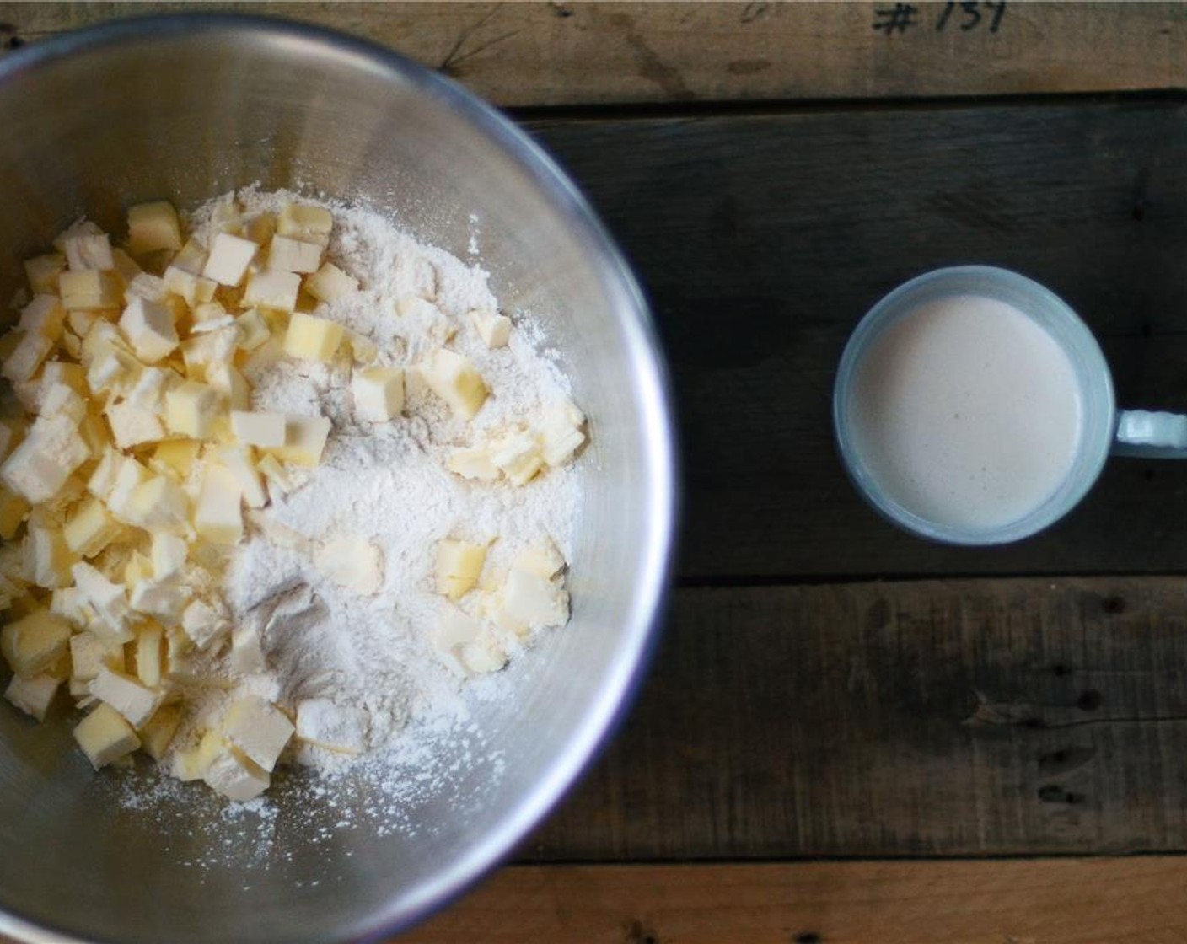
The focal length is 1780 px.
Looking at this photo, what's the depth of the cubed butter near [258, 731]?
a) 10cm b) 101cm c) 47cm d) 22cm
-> c)
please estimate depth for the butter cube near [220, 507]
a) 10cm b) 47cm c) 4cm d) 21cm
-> b)
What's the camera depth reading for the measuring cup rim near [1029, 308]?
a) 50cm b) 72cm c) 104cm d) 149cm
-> a)
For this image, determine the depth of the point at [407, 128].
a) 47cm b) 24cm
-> a)
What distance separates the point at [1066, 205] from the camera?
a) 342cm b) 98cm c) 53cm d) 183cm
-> c)
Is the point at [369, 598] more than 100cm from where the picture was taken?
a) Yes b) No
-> b)
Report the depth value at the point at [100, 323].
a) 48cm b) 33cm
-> a)
